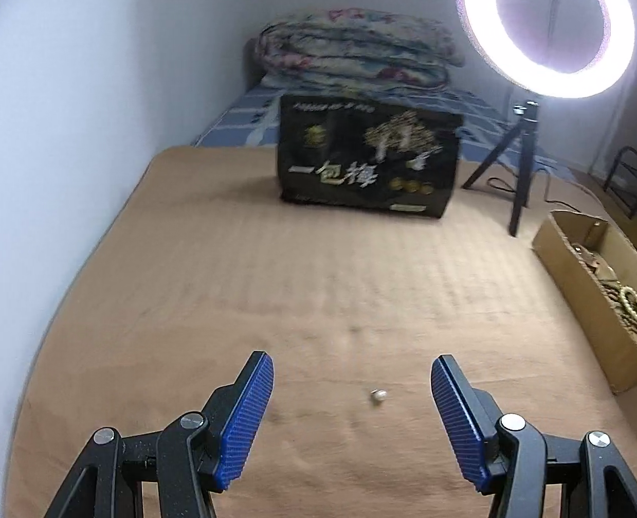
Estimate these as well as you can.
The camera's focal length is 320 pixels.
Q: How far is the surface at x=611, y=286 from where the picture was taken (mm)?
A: 310 mm
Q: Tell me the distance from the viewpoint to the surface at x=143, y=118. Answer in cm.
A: 44.8 cm
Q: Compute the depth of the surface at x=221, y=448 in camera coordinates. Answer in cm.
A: 6.6 cm
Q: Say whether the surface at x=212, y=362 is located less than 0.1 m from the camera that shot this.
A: no
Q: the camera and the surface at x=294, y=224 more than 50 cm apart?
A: no
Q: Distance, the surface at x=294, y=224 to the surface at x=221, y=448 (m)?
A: 0.339 m
